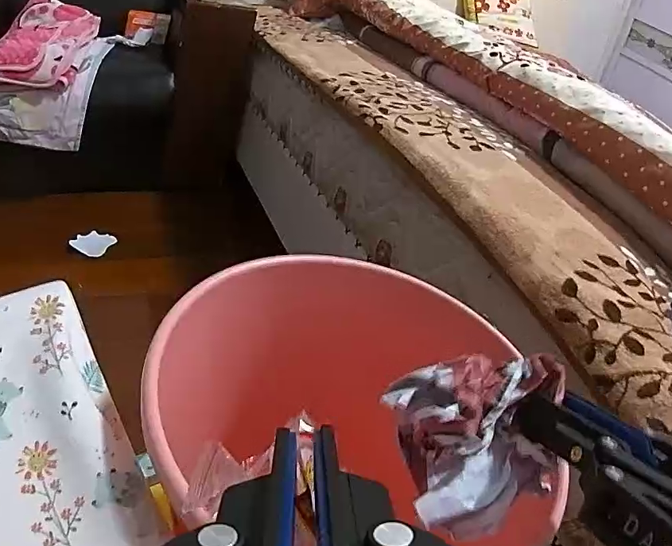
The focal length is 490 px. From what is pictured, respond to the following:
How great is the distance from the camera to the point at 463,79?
90.9 cm

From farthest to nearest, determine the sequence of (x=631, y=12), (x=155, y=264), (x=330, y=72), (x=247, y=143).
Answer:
1. (x=631, y=12)
2. (x=247, y=143)
3. (x=155, y=264)
4. (x=330, y=72)

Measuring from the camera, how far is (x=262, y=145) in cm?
114.7

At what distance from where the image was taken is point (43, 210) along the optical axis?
1.088 metres

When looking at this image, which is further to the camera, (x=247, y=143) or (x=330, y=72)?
(x=247, y=143)

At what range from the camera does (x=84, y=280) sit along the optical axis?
3.101ft

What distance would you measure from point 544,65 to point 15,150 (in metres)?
1.191

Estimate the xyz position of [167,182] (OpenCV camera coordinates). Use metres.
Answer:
(-0.448, -0.250, 1.249)

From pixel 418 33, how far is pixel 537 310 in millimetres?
805

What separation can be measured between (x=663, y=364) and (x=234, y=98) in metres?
1.127

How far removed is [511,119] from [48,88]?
97.8cm

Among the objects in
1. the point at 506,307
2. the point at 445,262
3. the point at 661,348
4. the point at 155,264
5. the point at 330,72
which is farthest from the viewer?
the point at 155,264

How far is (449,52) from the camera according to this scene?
928mm

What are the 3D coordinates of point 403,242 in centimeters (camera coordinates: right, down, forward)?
(9.4, -4.2, 67.5)

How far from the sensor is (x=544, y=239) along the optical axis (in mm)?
500

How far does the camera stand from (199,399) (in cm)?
25.4

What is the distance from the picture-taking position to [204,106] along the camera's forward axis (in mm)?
1168

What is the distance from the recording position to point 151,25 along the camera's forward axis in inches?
48.21

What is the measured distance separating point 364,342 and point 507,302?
0.791ft

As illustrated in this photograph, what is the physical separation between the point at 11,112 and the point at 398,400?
1142 millimetres

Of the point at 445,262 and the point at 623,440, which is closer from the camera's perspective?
the point at 623,440

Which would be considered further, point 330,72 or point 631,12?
point 631,12

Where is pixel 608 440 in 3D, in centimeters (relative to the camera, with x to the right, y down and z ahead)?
(9.8, 5.7, 14.8)
